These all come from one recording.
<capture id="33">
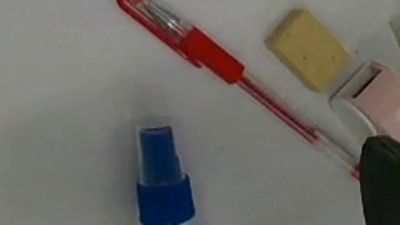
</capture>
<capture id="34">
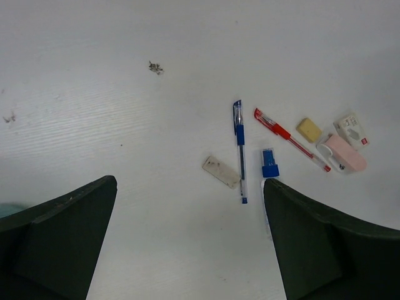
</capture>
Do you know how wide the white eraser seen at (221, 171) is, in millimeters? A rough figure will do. 24
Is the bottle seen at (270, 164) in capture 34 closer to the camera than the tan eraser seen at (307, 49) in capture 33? No
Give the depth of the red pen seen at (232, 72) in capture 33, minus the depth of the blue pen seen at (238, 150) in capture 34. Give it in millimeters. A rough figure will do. -75
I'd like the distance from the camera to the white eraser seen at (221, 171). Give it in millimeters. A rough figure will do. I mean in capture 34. 338
